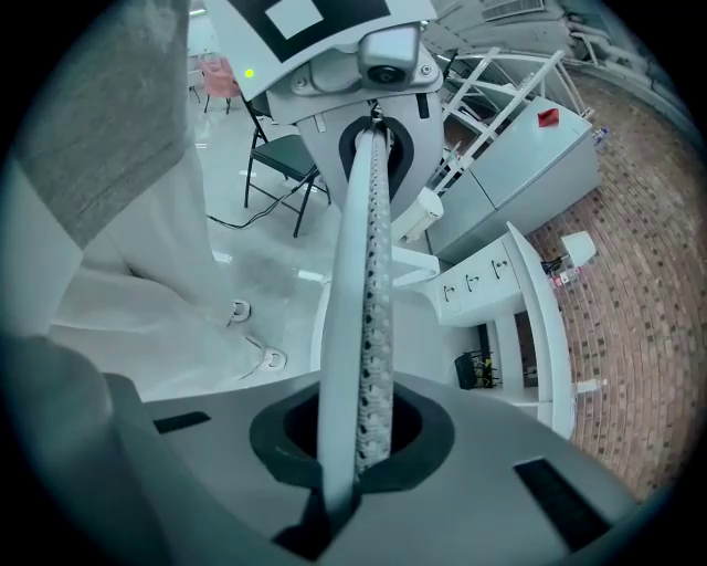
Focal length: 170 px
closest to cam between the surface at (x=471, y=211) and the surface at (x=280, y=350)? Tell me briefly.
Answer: The closer one is the surface at (x=280, y=350).
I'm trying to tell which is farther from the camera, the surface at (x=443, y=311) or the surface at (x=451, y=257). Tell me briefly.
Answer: That's the surface at (x=451, y=257).
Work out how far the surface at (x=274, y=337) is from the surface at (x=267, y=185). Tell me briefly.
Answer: They're about 1.111 metres apart.
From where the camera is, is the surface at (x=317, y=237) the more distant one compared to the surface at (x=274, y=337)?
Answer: yes
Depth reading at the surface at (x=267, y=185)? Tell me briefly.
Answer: The surface at (x=267, y=185) sits about 1.087 metres away.
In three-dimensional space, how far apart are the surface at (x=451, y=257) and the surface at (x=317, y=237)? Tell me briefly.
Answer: Somewhere around 1.160 metres.
